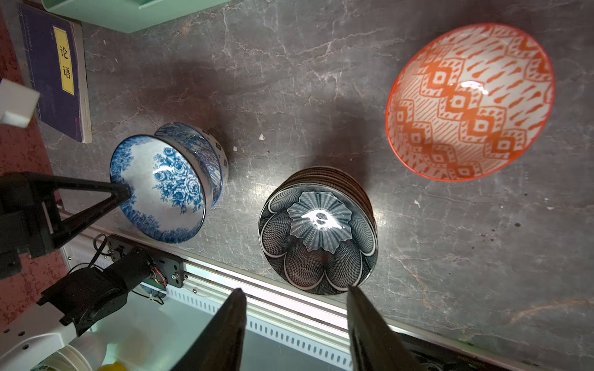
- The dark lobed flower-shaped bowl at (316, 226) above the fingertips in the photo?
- Yes.
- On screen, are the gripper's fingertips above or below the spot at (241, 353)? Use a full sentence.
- In the image, the gripper's fingertips are above the spot at (241, 353).
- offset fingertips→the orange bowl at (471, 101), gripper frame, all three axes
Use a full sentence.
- The move that takes the tool tip to the orange bowl at (471, 101), in its own frame, is 0.175 meters right, 0.062 meters up and 0.157 meters forward.
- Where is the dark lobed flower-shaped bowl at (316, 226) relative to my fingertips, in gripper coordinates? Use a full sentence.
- The gripper should go 0.025 meters right, 0.065 meters down and 0.134 meters forward.
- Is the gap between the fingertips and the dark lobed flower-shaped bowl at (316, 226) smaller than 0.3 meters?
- yes
